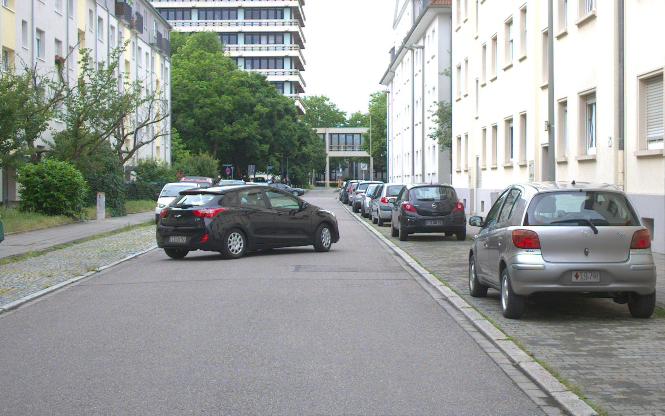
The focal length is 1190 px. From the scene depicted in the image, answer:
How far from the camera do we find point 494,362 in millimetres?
10107

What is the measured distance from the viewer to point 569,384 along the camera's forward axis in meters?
8.85

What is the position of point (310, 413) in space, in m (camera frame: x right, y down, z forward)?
(-0.13, 1.38, 7.84)

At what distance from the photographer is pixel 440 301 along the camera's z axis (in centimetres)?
1509

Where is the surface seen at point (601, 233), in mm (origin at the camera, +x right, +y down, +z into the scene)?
(2890, 314, 12655)

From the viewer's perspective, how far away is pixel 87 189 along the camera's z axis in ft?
130

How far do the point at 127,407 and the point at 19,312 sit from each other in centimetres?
692

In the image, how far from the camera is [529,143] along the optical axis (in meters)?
34.9

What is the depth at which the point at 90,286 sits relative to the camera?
17.8 m

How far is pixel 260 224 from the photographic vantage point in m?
23.1

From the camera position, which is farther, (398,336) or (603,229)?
(603,229)

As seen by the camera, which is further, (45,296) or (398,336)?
(45,296)

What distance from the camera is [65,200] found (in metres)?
39.1

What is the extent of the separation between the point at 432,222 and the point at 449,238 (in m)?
1.93

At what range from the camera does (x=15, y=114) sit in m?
36.0

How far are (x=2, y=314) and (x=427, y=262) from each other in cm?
943

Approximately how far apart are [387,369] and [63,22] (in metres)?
52.4

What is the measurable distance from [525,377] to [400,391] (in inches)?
53.8

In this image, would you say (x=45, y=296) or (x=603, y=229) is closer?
(x=603, y=229)

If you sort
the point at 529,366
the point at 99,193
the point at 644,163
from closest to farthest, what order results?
1. the point at 529,366
2. the point at 644,163
3. the point at 99,193

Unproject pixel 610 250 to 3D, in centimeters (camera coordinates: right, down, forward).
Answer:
(299, 49, 1267)

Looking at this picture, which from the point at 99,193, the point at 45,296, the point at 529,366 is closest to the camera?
the point at 529,366

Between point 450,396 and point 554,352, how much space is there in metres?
2.40
